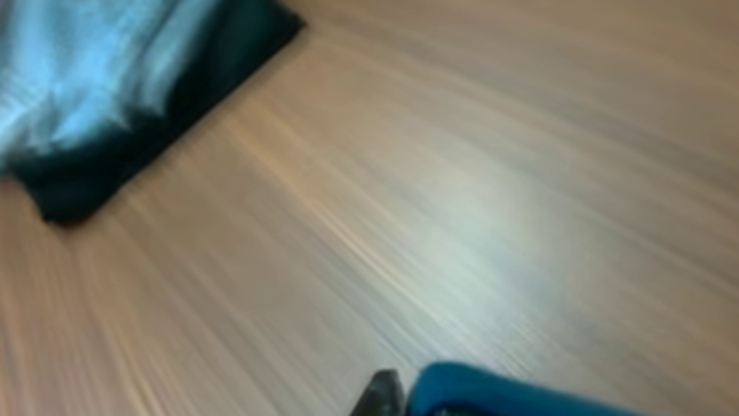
* **viewer distance to point <628, 11>:** 39.9 centimeters
* **point <624, 184> z distance from camera:** 33.6 centimeters
* **point <689, 25> depth from viewpoint:** 37.2 centimeters
* **farther from camera (point <386, 182> vs point <630, 168>):** point <386, 182>
* **point <116, 307> depth:** 45.3 centimeters
* **point <162, 219> depth:** 48.3 centimeters
* **point <628, 11> to point <630, 168> dist:** 12.4 centimeters
* **direct distance point <624, 184>–point <689, 25>:** 12.0 centimeters
